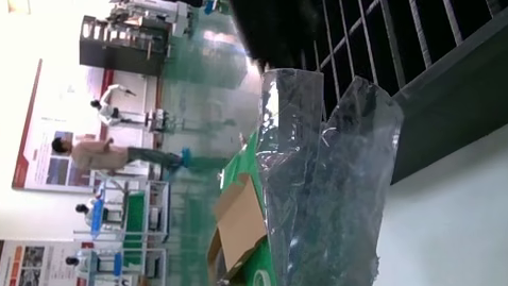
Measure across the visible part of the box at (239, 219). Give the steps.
Physical span ≈ 30.2 cm
Edge pixels: (232, 276), (246, 174)
Apparent span = sqrt((246 - 232)^2 + (276 - 174)^2) = 103 px
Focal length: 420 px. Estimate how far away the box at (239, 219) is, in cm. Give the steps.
Depth = focal length * physical span / apparent span = 420 * 30.2 / 103 = 123.1 cm
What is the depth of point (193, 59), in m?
6.102
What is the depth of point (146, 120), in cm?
765.0
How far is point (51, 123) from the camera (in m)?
7.579
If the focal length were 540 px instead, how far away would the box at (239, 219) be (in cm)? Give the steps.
Depth = focal length * physical span / apparent span = 540 * 30.2 / 103 = 158.3 cm
